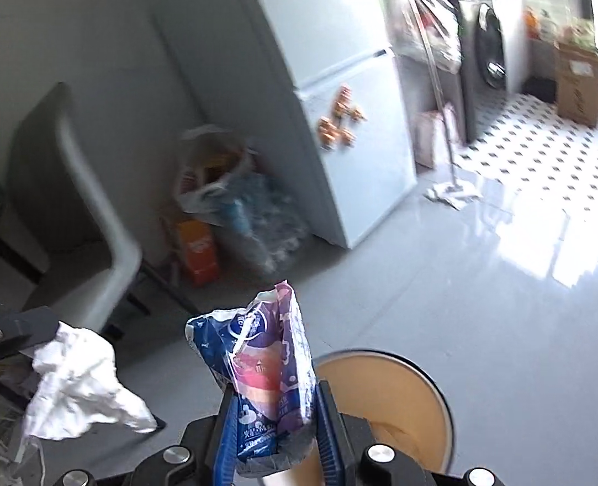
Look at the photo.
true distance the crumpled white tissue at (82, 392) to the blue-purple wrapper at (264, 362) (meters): 0.10
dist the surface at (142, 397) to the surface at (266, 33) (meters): 1.10
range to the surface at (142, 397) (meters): 0.92
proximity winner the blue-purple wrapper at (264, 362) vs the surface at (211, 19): blue-purple wrapper at (264, 362)
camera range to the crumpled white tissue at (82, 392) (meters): 0.13
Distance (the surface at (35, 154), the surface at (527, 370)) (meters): 1.47
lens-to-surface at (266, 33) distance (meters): 0.68
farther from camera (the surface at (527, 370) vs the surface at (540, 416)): surface at (527, 370)
